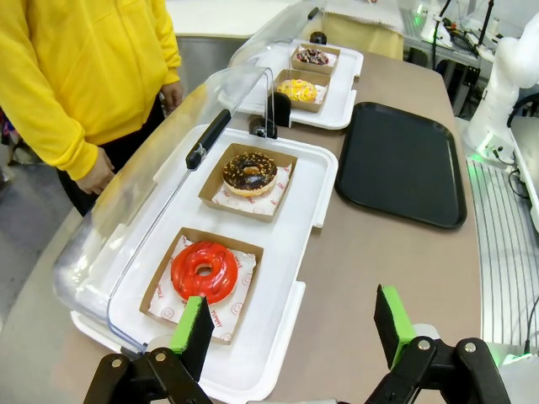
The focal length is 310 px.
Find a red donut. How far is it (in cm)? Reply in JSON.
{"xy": [203, 254], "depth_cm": 40.8}
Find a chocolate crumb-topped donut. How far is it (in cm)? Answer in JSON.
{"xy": [249, 174], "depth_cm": 51.8}
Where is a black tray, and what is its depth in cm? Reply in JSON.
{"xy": [399, 168], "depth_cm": 57.9}
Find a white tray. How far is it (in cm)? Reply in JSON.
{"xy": [333, 115], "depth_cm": 67.4}
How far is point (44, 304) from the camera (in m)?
1.307
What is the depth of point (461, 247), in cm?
46.3
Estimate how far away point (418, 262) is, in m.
0.447
